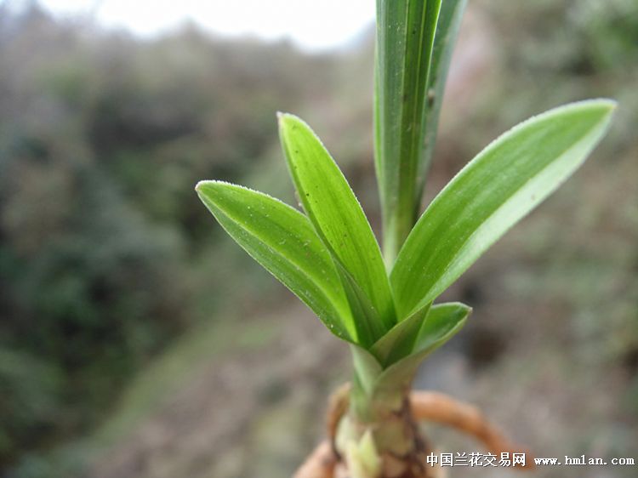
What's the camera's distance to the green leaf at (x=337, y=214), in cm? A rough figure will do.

9 cm

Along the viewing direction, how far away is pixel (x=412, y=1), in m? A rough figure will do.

0.09 m

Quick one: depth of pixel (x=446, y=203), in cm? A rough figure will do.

9 cm

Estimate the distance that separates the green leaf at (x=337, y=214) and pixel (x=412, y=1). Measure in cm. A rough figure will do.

3 cm

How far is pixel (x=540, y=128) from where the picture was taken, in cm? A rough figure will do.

9 cm

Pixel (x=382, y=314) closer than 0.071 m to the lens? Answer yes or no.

No

